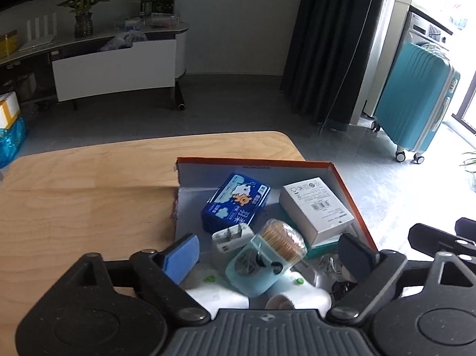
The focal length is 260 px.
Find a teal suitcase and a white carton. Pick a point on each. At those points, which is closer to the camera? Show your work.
Teal suitcase: pixel (414, 108), depth ~ 113.1 cm
White carton: pixel (315, 210), depth ~ 28.3 cm
Depths: 28.3 < 113.1
Answer: white carton
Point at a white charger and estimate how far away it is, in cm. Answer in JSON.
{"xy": [231, 239], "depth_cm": 24.5}
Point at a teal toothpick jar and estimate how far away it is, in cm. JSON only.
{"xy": [265, 258], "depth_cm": 21.3}
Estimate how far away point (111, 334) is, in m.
0.045
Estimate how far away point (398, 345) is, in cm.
4.5
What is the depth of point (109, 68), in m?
0.879
